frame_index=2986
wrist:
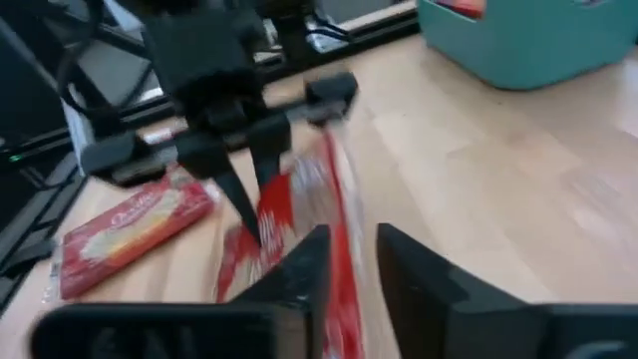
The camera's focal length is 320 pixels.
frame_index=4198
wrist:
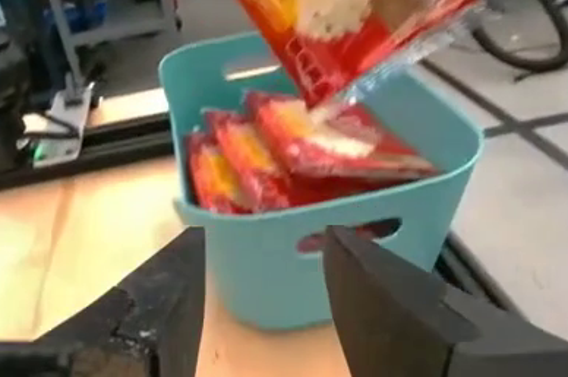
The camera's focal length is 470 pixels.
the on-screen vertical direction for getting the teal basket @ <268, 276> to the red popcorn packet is up
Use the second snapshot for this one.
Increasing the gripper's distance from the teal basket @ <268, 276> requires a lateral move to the left.
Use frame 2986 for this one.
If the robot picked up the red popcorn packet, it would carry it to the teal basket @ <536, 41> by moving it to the right in the frame.
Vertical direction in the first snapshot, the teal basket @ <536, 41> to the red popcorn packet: down.
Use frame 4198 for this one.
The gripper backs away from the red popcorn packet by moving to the left.
